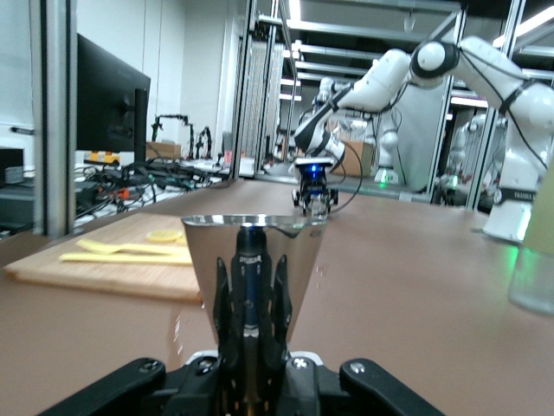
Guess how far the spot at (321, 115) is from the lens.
Roughly 946 millimetres
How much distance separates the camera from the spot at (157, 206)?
Roughly 845 millimetres
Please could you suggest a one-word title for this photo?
Robotics
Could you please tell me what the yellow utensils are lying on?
a wooden board
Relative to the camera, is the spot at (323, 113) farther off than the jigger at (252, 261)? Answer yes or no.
Yes
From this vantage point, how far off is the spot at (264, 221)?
Roughly 125 millimetres
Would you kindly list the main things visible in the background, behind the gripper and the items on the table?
There are white robot arms, a black monitor, tangled cables, metal frames and cardboard boxes.
